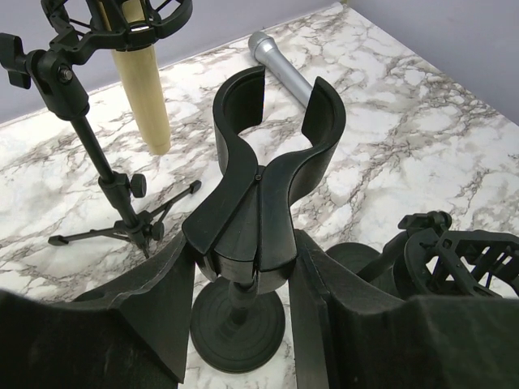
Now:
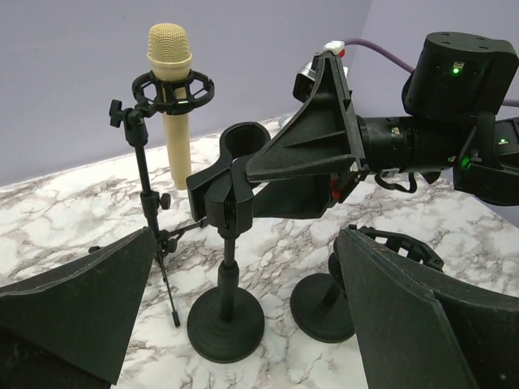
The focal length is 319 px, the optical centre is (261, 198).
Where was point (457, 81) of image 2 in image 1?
moved
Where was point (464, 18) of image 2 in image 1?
out of view
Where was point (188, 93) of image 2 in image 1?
[147, 8]
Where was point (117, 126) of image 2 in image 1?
[25, 85]
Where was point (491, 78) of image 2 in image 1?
moved
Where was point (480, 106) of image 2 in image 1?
moved
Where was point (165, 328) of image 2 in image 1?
hidden
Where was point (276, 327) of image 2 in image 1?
hidden
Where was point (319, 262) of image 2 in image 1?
[341, 226]
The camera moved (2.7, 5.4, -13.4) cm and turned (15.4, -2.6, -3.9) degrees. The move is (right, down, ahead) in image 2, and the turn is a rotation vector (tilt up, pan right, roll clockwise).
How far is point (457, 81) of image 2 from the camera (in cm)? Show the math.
Same point in image 1: it moved, so can't triangulate
Depth by eye ≈ 24.8 cm
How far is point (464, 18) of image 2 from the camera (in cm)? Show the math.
Same point in image 1: out of view, so can't triangulate
Depth by eye ≈ 67.3 cm
